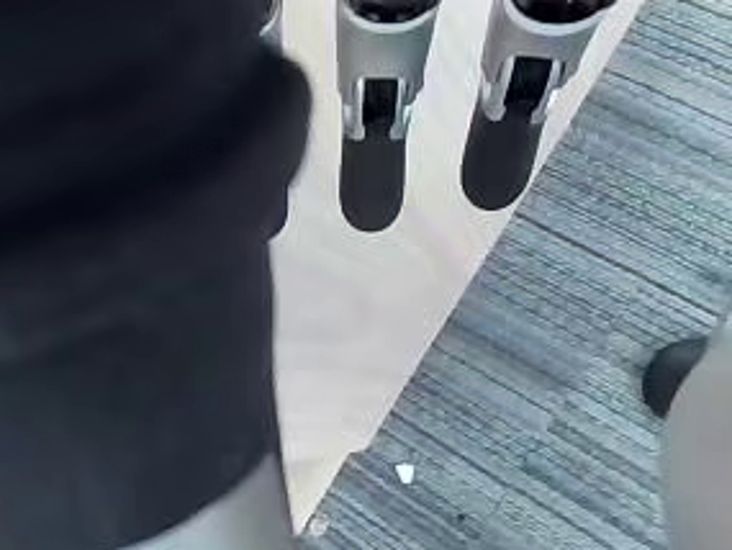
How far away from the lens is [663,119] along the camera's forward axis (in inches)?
24.06

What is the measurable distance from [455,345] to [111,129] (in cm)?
57.4

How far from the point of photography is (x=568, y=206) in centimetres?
61.3

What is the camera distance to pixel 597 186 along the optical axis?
2.008 feet

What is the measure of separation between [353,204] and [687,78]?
19.37 inches

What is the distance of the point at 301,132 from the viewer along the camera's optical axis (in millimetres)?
62

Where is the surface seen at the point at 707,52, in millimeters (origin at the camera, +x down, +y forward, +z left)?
(-152, 613, -237)

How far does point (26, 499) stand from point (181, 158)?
0.082 feet

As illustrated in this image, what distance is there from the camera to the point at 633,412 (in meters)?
0.576

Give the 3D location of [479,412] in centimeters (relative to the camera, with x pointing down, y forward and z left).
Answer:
(10.6, 59.8, -8.6)

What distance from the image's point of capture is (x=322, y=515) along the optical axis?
609 millimetres

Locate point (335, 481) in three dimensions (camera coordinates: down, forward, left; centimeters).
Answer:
(16.6, 61.2, 2.4)

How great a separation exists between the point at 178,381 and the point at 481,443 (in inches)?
22.27

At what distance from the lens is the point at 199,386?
5.2 cm

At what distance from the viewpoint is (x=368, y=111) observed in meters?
0.170

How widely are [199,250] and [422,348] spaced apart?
0.550 metres

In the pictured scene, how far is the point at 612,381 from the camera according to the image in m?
0.583
